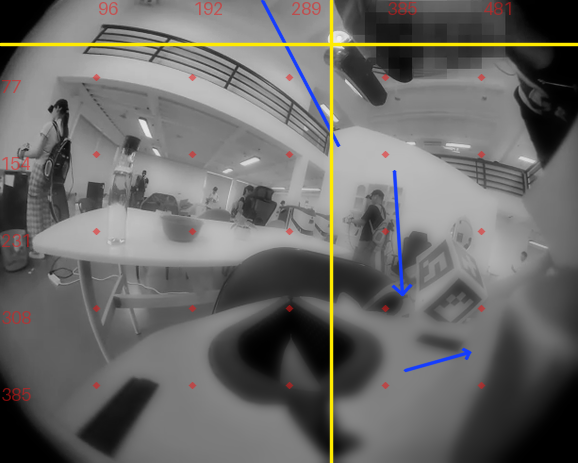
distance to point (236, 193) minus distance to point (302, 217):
2.84m
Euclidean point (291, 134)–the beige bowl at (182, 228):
3.17m
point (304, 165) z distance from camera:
3.12m
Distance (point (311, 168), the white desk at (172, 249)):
4.14m
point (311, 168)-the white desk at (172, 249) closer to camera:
The white desk at (172, 249)
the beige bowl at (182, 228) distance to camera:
0.28m
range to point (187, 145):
3.40m
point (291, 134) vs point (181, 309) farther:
Point (291, 134)
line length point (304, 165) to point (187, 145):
3.70m
